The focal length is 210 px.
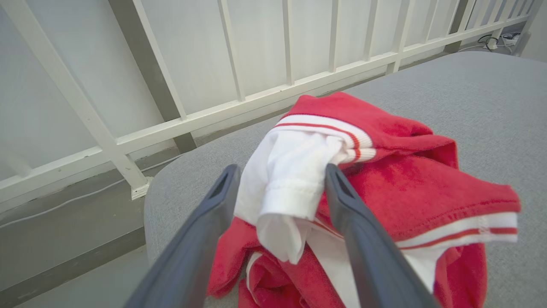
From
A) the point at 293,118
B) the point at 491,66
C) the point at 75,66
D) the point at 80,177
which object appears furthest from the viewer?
the point at 80,177

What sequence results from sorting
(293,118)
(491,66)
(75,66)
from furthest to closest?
(75,66) → (491,66) → (293,118)

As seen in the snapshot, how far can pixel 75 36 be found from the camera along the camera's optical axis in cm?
55.6

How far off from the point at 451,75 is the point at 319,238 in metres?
0.506

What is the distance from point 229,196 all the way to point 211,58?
78.4cm

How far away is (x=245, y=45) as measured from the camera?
2.491 ft

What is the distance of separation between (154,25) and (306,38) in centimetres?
50.2

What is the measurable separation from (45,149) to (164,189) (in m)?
0.690

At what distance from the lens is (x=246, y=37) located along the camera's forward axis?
0.745m

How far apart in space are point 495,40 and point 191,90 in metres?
2.096

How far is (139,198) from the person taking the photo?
0.595m

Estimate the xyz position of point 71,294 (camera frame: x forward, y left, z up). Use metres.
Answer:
(0.473, 0.486, -0.338)

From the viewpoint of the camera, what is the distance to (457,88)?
0.381 meters

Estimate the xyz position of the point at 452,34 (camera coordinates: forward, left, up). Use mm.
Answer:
(1117, -998, 663)

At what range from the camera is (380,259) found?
0.200 ft

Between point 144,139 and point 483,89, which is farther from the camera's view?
point 144,139

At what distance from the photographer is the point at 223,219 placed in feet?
0.280

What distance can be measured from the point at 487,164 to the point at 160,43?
796 mm

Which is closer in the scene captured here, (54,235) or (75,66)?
(54,235)

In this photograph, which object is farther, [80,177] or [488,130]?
[80,177]

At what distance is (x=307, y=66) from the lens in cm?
83.2

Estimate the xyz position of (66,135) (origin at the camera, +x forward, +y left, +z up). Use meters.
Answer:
(0.653, 0.668, 0.059)

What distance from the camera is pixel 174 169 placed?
0.978 feet
